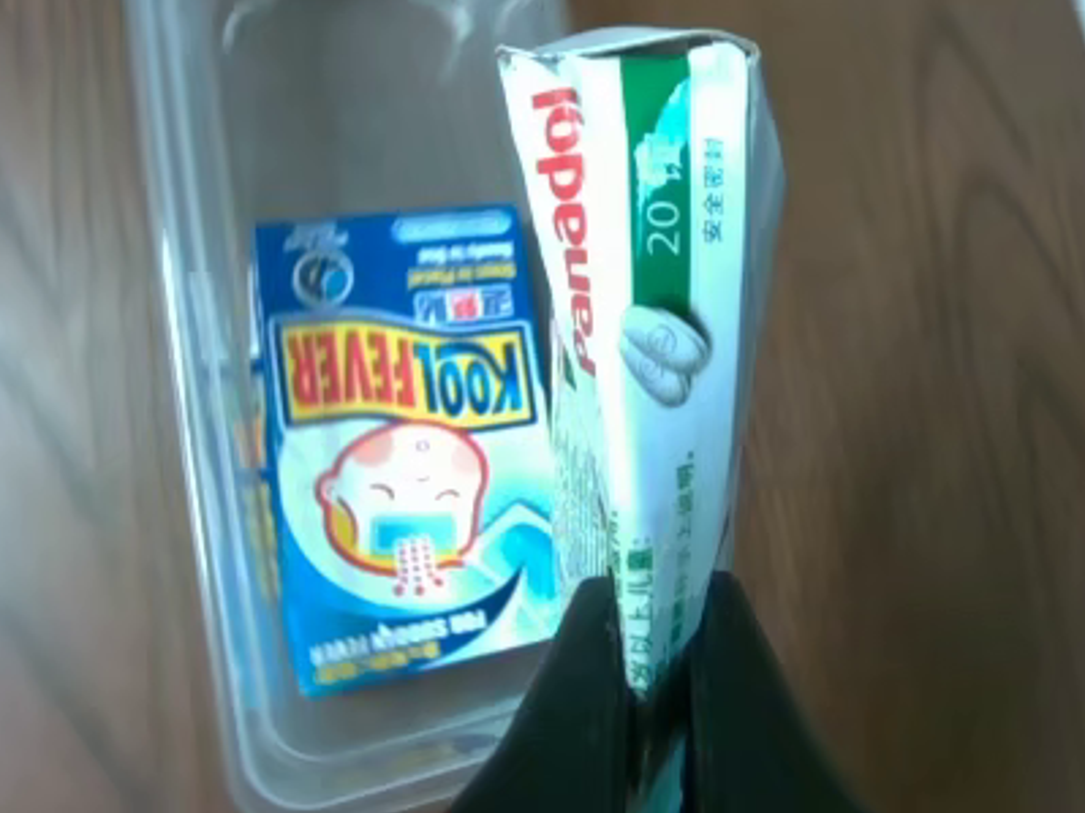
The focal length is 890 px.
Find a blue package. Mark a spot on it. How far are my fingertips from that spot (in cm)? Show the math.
Where the fingertips would meet: at (659, 646), depth ≈ 9.5 cm
Blue package: at (406, 439), depth ≈ 33.2 cm
Forward = object depth - fingertip depth = 33.2 - 9.5 = 23.7 cm
Right of the fingertips ≈ -9.6 cm
Down from the fingertips ≈ 0.9 cm
Distance = √(forward² + right² + down²) = √(23.7² + (-9.6)² + 0.9²) = 25.6 cm
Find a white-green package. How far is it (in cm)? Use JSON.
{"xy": [624, 243], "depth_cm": 7.6}
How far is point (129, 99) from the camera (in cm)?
34.9
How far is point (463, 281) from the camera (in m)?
0.346
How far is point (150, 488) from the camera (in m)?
0.332
